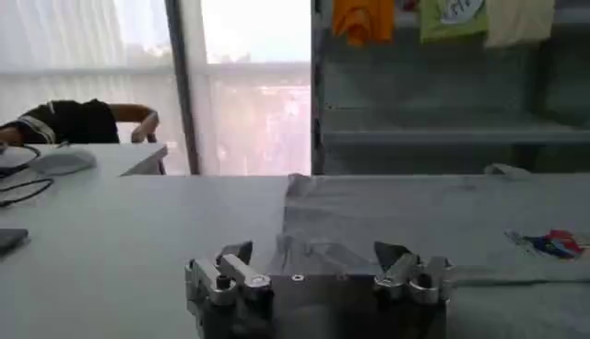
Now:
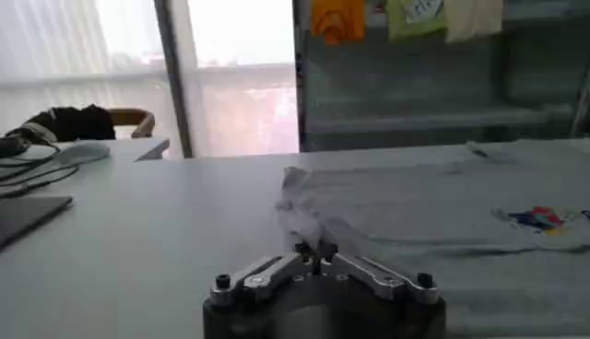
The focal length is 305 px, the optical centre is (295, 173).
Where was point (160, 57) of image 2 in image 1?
[169, 50]
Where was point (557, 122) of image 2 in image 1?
out of view
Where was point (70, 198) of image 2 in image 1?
[26, 231]
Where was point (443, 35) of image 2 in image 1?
[482, 39]
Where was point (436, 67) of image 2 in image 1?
[465, 74]
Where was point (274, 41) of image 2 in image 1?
[289, 39]
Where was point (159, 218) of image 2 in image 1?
[134, 271]
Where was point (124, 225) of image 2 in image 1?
[86, 280]
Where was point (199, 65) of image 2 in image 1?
[209, 60]
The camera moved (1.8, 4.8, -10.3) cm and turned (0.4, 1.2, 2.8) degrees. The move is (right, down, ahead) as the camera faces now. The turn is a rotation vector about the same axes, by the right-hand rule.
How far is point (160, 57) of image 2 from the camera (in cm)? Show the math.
In image 1: (169, 50)
Lens distortion: small
With the camera's turn undone = (169, 50) rotated by (-0.4, -1.2, -2.8) degrees = (156, 58)
Disparity in x = 156 − 160 = -4 px, too small to triangulate
Depth by eye ≈ 168.7 cm
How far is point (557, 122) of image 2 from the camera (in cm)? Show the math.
In image 1: out of view, so can't triangulate
Depth by eye ≈ 110.9 cm
